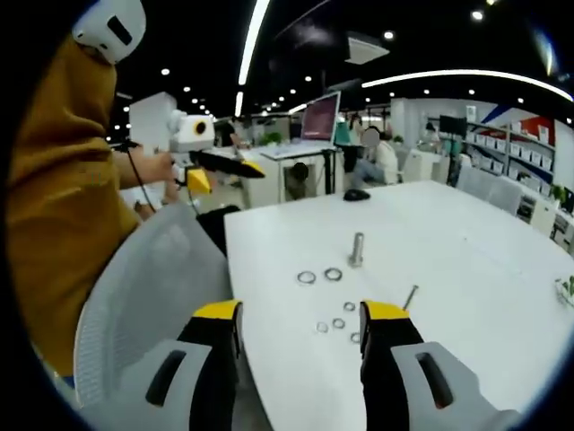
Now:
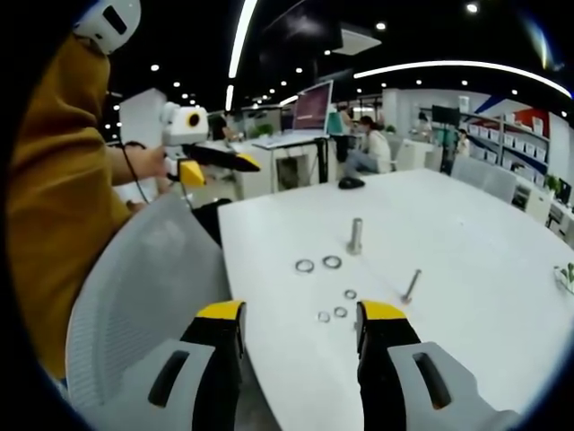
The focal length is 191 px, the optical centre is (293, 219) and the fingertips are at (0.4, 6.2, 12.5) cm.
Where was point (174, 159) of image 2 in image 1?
[181, 166]
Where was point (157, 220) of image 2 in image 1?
[164, 228]
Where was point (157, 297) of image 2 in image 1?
[163, 305]
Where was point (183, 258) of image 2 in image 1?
[188, 264]
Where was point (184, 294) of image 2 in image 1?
[187, 299]
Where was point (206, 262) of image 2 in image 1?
[211, 270]
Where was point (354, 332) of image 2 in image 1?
[351, 342]
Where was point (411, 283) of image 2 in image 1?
[408, 297]
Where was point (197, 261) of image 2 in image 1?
[202, 269]
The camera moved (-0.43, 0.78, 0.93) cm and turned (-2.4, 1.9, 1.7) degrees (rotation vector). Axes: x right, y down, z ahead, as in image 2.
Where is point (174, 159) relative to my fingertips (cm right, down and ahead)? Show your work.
In image 1: (181, 166)
Lens distortion: too large to triangulate
Estimated depth: about 22.3 cm
Right of the camera: about -16.9 cm
Down from the camera: about -8.5 cm
Offset = (right, down, depth) - fingertips = (-16.9, -8.5, 22.3) - (0.4, 6.2, 12.5) = (-17.3, -14.7, 9.8) cm
Is that point where the fingertips would close? no
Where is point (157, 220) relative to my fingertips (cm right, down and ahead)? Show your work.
In image 1: (164, 228)
Lens distortion: too large to triangulate
Estimated depth: about 23.0 cm
Right of the camera: about -20.1 cm
Down from the camera: about 0.2 cm
Offset = (right, down, depth) - fingertips = (-20.1, 0.2, 23.0) - (0.4, 6.2, 12.5) = (-20.5, -6.0, 10.5) cm
Is that point where the fingertips would close? no
